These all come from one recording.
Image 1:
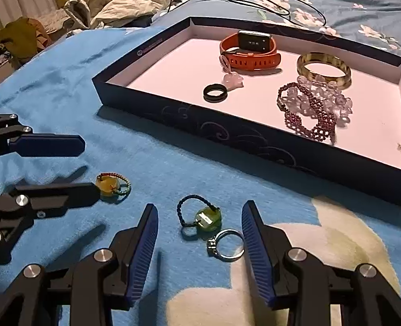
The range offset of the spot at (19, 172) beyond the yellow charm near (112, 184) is 3.2cm.
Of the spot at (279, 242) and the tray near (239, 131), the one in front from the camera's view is the spot at (279, 242).
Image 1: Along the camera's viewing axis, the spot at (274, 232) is 9.5cm out.
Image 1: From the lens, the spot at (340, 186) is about 14.5cm away.
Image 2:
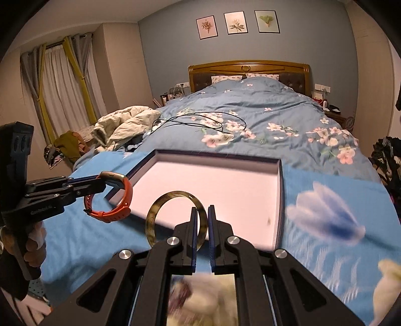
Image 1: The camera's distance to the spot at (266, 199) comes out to 14.9cm.
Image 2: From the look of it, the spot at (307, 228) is 17.8cm from the camera.
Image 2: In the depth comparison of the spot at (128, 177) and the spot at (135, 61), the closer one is the spot at (128, 177).
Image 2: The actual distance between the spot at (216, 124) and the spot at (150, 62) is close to 263.6cm.
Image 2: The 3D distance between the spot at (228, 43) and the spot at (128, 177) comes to 237.2cm.
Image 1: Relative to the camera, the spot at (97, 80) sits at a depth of 21.6cm.
